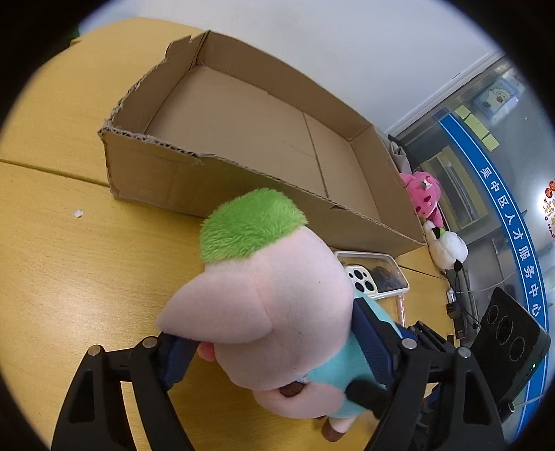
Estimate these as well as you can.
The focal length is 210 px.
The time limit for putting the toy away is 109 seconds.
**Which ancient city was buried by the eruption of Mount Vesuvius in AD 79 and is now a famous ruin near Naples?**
Pompeii

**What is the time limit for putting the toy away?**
109 seconds

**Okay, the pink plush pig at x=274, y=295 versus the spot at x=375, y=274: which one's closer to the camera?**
The pink plush pig.

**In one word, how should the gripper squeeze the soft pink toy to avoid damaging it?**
gently

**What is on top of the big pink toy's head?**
a fuzzy green patch

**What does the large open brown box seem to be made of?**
cardboard

